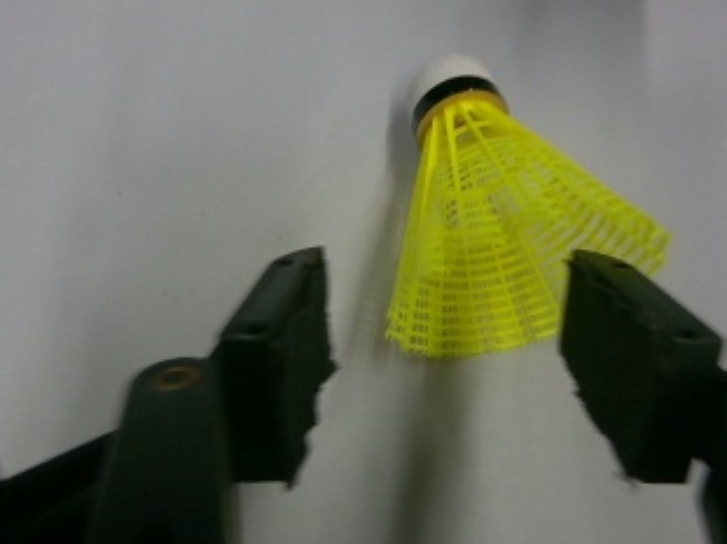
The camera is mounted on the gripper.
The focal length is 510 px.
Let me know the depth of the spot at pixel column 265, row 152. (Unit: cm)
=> 16.0 cm.
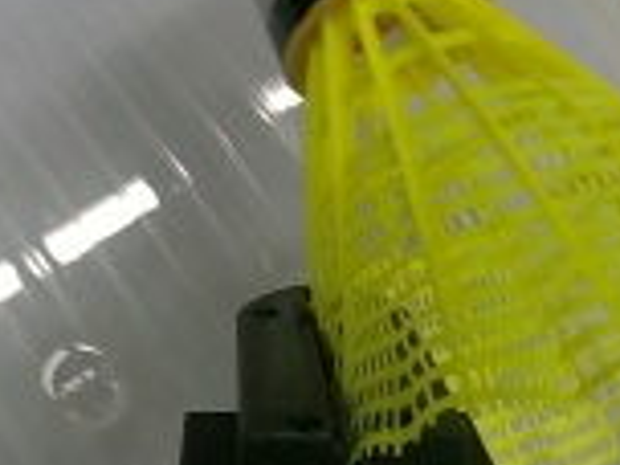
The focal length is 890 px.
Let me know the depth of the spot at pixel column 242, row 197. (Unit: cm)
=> 16.8 cm.
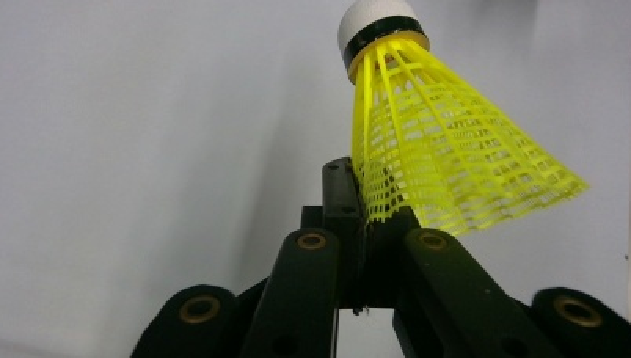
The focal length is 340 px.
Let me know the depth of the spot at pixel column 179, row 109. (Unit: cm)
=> 24.5 cm.
